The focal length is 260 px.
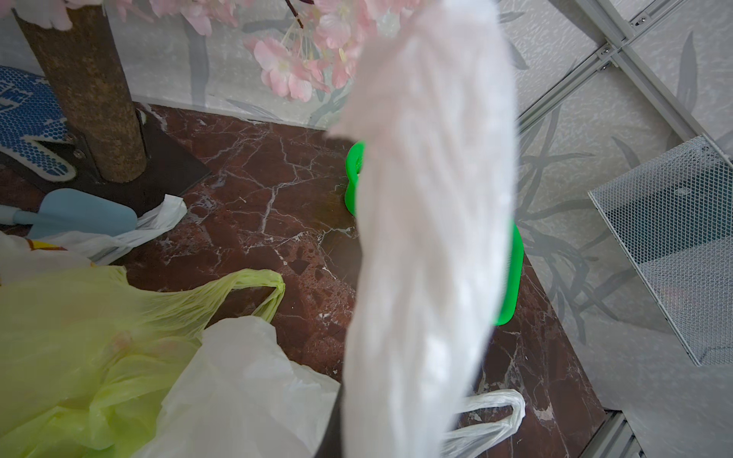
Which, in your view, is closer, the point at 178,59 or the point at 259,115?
the point at 178,59

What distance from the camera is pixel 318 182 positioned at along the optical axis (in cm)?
47.8

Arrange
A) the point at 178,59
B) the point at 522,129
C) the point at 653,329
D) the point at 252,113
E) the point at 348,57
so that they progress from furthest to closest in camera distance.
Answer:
the point at 522,129 → the point at 653,329 → the point at 252,113 → the point at 178,59 → the point at 348,57

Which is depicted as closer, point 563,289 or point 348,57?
point 348,57

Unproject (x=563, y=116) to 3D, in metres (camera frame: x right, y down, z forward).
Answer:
(0.543, -0.285, 0.701)

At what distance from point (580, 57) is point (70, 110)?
0.93m

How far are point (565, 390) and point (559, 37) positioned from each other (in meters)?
0.73

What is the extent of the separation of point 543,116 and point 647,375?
0.65m

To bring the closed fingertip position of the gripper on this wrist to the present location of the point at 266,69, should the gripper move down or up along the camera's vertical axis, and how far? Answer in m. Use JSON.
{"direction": "up", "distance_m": 0.161}

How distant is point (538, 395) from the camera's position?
52.5 centimetres

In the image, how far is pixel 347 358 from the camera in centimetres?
7.4

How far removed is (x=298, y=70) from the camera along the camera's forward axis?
0.670 feet

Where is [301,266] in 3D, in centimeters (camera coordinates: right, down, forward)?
(-9.8, 5.6, 39.3)

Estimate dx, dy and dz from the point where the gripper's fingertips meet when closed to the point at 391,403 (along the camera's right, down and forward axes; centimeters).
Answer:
(0.7, -0.9, -3.0)

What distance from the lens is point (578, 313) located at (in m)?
0.69

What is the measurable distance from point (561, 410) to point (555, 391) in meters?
0.03

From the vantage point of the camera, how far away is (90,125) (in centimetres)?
24.8

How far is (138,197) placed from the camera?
1.058 feet

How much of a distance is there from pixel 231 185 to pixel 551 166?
816 millimetres

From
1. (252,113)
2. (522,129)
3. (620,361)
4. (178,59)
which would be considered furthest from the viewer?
(522,129)

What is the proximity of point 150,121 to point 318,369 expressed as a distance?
41.0 centimetres

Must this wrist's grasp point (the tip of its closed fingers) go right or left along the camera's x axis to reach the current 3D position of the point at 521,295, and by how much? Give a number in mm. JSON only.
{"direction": "right", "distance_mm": 388}

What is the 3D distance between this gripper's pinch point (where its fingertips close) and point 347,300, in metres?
0.32

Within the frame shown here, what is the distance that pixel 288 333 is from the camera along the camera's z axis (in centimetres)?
34.4

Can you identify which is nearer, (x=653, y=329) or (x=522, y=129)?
(x=653, y=329)

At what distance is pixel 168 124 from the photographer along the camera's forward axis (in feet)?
1.27

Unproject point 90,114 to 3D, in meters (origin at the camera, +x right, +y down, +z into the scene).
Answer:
(-0.256, -0.099, 0.239)
